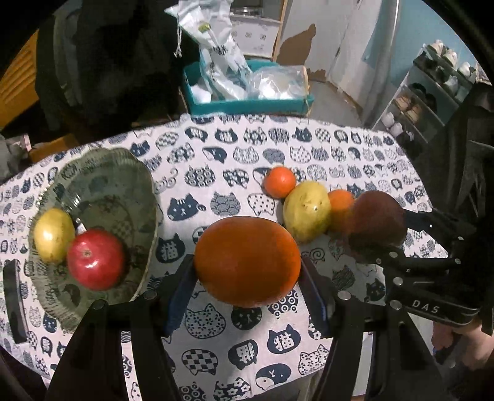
A gripper closing on the bigger orange @ column 246, row 259 needs an opening of about 57 mm.
From the small orange @ column 280, row 181 to the teal box @ column 251, row 106 it is 283 mm.
Between the bigger orange @ column 246, row 259 and the bowl, the one that lies farther from the camera is the bowl.
